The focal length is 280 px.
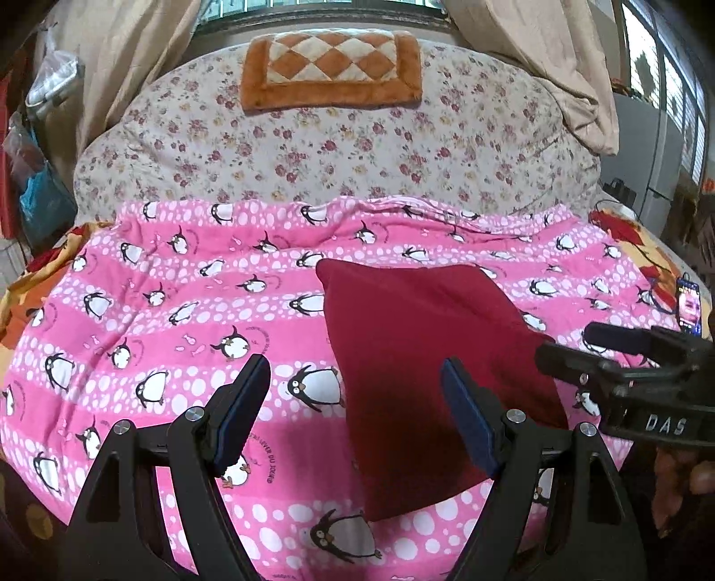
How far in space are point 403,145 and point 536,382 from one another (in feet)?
1.704

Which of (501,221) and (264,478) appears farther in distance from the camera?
(501,221)

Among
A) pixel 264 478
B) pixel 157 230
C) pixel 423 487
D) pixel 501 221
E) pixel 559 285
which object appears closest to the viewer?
pixel 423 487

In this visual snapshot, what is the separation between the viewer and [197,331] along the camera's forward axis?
31.0 centimetres

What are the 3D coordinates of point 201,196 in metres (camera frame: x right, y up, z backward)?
(-0.322, 0.204, -0.494)

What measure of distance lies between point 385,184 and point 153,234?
49.6cm

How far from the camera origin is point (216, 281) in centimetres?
41.0

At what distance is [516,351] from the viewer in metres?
0.190

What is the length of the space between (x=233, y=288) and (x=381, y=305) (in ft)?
0.857

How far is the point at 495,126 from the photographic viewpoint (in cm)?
53.4

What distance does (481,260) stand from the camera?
0.470m

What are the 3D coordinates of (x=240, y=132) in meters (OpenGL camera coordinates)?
(-0.243, 0.344, -0.481)

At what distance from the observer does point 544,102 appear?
0.503 m

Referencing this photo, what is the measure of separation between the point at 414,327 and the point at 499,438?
0.167 meters

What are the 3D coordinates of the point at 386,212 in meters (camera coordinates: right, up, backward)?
(0.062, 0.154, -0.509)

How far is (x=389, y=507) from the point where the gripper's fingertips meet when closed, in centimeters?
10.7

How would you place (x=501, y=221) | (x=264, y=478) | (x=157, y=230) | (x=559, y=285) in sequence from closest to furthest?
(x=264, y=478)
(x=559, y=285)
(x=157, y=230)
(x=501, y=221)

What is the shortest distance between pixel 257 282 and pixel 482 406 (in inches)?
15.67

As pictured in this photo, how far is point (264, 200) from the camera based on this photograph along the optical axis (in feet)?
1.667

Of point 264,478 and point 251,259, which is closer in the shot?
point 264,478

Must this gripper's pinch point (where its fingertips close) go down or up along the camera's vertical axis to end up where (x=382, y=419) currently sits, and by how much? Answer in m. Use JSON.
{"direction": "down", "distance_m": 0.054}

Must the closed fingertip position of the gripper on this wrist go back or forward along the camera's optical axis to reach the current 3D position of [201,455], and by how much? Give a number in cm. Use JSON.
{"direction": "back", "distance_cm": 7.4}

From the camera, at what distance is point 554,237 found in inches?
20.06

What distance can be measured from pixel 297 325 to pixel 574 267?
1.831 feet

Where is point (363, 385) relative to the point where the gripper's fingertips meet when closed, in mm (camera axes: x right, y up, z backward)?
(8, -34, -67)

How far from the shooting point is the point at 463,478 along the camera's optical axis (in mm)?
143

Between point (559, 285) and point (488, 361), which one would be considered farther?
point (559, 285)
